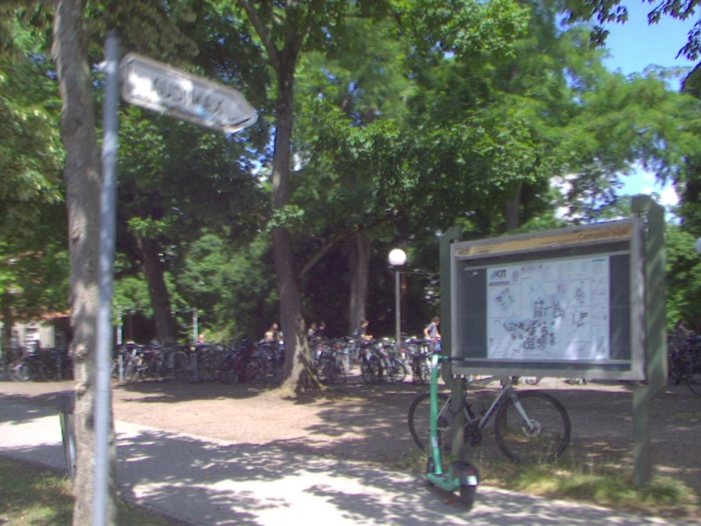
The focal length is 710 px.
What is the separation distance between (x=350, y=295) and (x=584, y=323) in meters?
28.4

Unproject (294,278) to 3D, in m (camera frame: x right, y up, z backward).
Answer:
(-1.14, -0.30, -14.23)

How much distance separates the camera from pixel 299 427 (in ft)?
34.3

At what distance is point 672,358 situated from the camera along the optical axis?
5674 mm

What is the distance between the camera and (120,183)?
3063 mm

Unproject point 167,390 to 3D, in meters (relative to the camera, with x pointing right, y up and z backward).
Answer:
(-4.38, -2.92, -16.61)

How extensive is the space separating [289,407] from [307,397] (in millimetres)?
976

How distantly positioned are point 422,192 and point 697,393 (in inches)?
288

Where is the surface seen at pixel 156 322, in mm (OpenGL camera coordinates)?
(-12933, -3720, -46348)

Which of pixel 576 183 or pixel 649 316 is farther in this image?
pixel 576 183

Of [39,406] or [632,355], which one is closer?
[632,355]

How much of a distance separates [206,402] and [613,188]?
2544cm

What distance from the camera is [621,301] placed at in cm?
600

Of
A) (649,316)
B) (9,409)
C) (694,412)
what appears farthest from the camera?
(9,409)

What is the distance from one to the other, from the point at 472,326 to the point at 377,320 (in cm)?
3281

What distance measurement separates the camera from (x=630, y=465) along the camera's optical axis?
624 centimetres

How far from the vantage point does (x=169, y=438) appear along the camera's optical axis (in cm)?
941

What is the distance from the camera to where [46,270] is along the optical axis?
40.2 meters

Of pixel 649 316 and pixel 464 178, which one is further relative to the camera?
pixel 464 178

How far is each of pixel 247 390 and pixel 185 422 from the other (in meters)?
5.48

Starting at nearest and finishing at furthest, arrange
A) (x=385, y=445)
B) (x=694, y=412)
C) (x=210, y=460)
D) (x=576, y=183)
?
(x=210, y=460) → (x=385, y=445) → (x=694, y=412) → (x=576, y=183)

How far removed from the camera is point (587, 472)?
6313 millimetres

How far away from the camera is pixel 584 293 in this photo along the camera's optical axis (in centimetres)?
624
